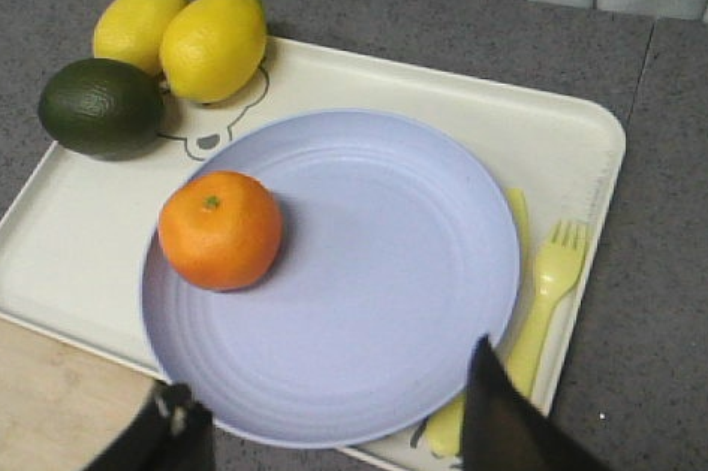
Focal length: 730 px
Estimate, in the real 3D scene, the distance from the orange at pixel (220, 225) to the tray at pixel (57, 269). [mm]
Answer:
about 145 mm
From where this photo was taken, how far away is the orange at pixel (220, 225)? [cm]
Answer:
about 41.1 cm
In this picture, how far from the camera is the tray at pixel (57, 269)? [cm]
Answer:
about 49.1 cm
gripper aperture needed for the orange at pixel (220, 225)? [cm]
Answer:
about 6.9 cm
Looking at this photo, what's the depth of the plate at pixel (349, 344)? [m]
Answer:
about 0.432 m
